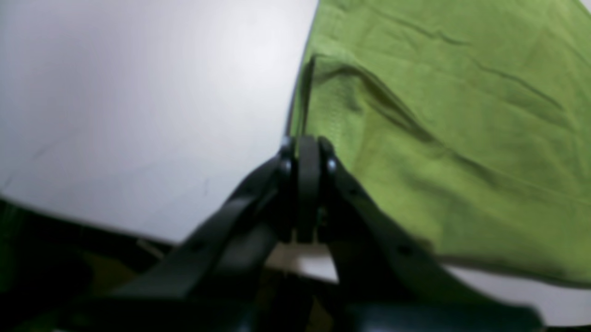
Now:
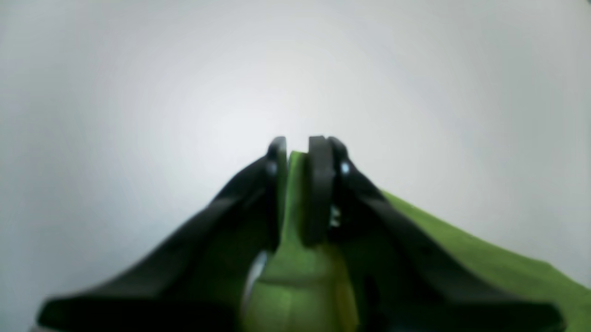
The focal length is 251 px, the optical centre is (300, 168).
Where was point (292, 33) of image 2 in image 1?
out of view
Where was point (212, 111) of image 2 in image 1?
out of view
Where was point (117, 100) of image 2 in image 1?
out of view
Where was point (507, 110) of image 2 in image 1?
out of view
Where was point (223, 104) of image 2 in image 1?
out of view
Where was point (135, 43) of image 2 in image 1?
out of view
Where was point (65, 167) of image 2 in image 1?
out of view
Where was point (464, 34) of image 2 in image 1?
out of view
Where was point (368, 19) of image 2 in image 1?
out of view
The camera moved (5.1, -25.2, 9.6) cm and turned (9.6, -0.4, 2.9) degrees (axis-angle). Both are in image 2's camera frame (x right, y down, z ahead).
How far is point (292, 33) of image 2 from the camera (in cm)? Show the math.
Match in image 1: out of view, so can't triangulate
Depth ≈ 15.4 cm
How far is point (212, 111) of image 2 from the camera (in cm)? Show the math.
Match in image 1: out of view, so can't triangulate
Depth ≈ 13.1 cm
